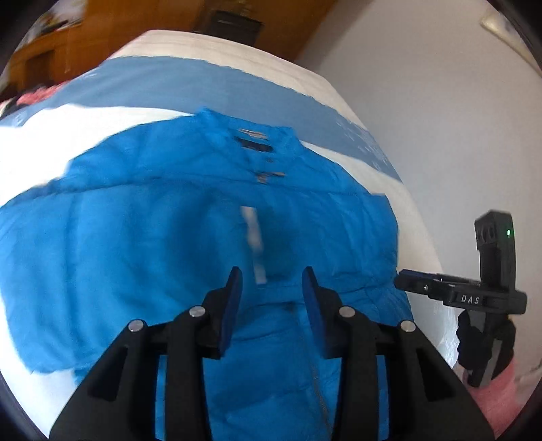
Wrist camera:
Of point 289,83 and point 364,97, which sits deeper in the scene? Farther: point 364,97
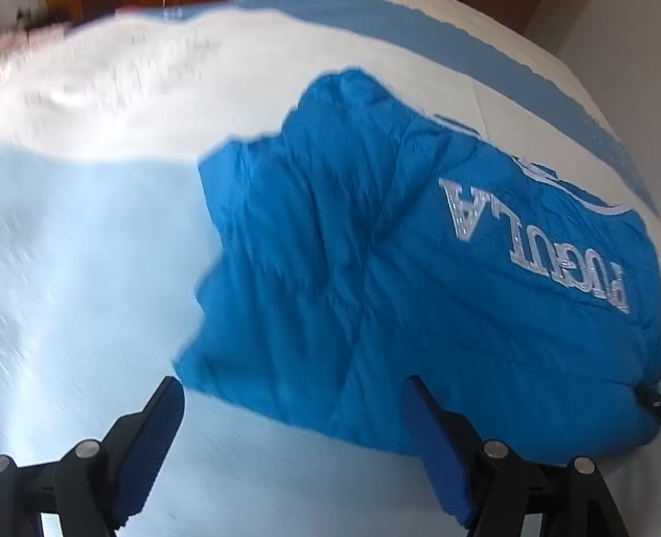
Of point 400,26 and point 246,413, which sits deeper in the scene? Farther: point 400,26
